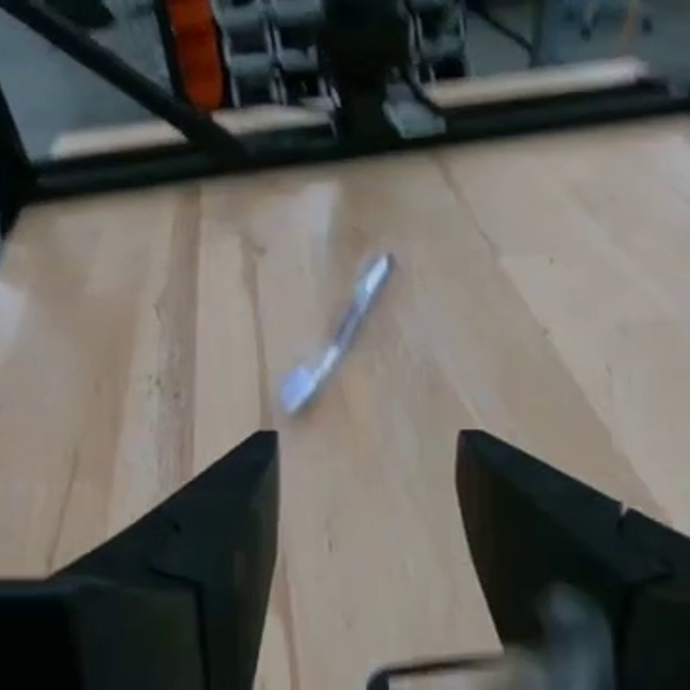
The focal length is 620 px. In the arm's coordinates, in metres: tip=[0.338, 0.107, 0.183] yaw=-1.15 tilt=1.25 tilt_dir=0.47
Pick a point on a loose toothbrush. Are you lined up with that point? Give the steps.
Loose toothbrush: at (336, 345)
Going straight down, the gripper lands: below the image
Error right in the image ≈ -0.019 m
Error up in the image ≈ 0.254 m
Image right, in the arm's axes = (cos(yaw), sin(yaw)) = (cos(-1.15), sin(-1.15)) = (0.408, -0.913)
Image up, in the arm's axes = (-sin(yaw), cos(yaw)) = (0.913, 0.408)
Move = error right · image right + error up · image up = -0.019 · (0.408, -0.913) + 0.254 · (0.913, 0.408) = (0.224, 0.121) m
Goal = tip + move = (0.338, 0.107) + (0.224, 0.121) = (0.562, 0.228) m
Length of the move = √(0.224² + 0.121²) = 0.255 m
Lined up (within 0.02 m)? 0.255 ≥ 0.02, so no
